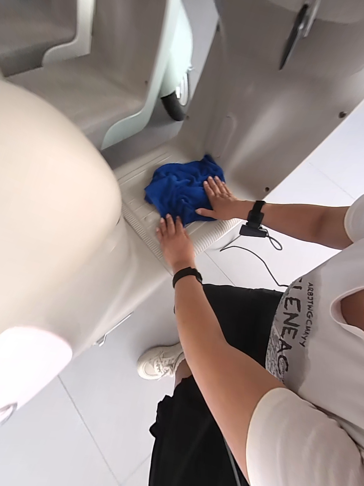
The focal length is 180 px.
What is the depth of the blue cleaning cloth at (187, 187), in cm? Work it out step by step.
Opposite edges: (150, 181), (224, 181)
True size: about 22.9 cm
Size in the image = 224 - 150 = 74 px
Depth = focal length * true size / size in the image = 180 * 22.9 / 74 = 55.7 cm
